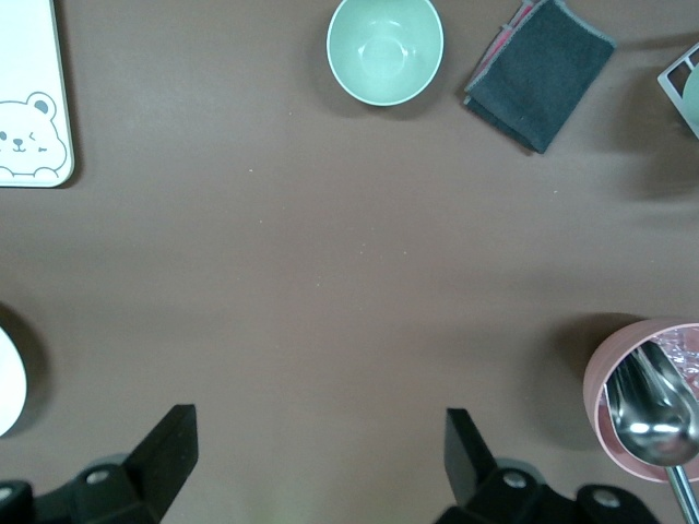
Looking at this wrist-camera photo, should the end effector go up or down to be pointed right at the green bowl at (384, 43)?

up

L/R offset to the green bowl at (384, 43) from the tips in centimeters?

right: 5

Depth of the green bowl at (384, 43) from the viewer in centimeters?

47

